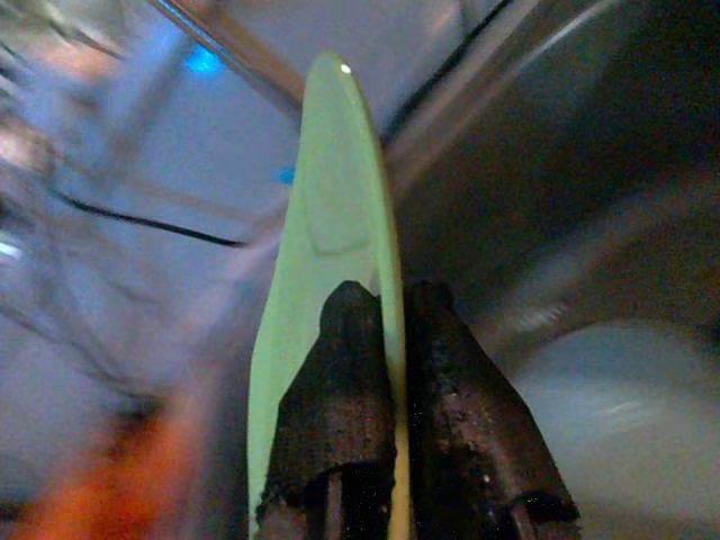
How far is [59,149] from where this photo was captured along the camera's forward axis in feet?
1.328

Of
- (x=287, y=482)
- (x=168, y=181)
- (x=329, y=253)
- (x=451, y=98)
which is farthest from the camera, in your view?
(x=168, y=181)

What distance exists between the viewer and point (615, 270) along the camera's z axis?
390mm

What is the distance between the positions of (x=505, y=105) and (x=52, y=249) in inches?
17.90

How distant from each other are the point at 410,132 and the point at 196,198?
226 mm

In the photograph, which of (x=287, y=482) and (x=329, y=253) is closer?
(x=287, y=482)

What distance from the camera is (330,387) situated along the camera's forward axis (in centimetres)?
6.4

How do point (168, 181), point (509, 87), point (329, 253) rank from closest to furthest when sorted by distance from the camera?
point (329, 253)
point (509, 87)
point (168, 181)

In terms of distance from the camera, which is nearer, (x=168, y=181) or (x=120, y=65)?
(x=120, y=65)

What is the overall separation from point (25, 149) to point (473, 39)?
0.433m

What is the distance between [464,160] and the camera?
0.378 metres

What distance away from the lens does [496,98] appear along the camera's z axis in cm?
35.5

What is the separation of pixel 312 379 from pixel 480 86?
36.2 centimetres

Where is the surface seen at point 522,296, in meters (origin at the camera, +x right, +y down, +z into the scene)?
(0.158, 0.033, 0.433)

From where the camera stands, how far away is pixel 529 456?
58 millimetres

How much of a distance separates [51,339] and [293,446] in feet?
1.887

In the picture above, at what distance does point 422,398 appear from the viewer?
66 millimetres

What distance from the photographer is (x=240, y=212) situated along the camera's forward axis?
0.470 meters

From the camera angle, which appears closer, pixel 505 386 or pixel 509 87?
pixel 505 386

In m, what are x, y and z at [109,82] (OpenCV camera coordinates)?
(-0.217, -0.156, 0.387)

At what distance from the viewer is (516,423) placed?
61mm

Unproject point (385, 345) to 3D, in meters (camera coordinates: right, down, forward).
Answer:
(0.004, 0.013, 0.072)

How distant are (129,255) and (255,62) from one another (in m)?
0.254
